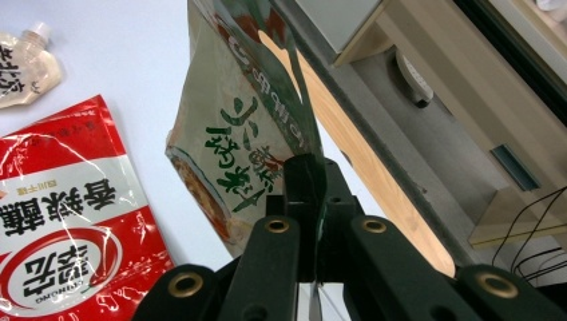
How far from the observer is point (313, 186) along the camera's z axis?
88mm

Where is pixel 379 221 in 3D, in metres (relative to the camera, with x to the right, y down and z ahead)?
(0.024, 0.015, 0.072)

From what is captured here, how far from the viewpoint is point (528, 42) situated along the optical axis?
0.917m

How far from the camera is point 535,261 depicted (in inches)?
52.59

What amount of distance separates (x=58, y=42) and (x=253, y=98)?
1.126 ft

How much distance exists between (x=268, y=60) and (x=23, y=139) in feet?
0.880

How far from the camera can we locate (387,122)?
1.558 meters

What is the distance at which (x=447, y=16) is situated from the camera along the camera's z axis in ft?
3.738

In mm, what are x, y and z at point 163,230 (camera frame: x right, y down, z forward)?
(-117, 70, 285)

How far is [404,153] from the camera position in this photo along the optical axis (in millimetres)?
1499

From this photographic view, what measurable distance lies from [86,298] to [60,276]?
27mm

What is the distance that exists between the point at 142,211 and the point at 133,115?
0.114 meters

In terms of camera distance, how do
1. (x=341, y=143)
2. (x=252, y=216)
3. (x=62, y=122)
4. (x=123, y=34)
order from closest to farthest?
(x=252, y=216), (x=62, y=122), (x=123, y=34), (x=341, y=143)

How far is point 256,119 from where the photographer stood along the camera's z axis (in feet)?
0.386

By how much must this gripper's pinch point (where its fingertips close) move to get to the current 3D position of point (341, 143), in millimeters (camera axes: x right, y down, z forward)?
(88, -33, 366)

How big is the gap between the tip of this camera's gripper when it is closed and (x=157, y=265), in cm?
21.7

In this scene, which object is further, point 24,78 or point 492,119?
point 492,119

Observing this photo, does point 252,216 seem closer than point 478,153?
Yes

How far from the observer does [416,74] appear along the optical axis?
171.3cm

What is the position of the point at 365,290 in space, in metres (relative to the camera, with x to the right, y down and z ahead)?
(0.019, 0.030, 0.066)

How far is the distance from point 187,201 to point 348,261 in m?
0.261

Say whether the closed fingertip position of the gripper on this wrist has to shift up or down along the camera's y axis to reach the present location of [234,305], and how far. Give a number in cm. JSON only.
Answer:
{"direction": "down", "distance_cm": 1.8}

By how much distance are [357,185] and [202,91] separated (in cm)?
32.7

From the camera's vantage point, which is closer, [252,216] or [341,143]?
[252,216]

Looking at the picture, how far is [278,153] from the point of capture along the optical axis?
0.117 m

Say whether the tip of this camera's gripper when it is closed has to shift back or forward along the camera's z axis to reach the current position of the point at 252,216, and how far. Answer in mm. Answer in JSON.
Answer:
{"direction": "forward", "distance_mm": 46}

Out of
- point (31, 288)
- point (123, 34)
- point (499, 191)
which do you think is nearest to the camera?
point (31, 288)
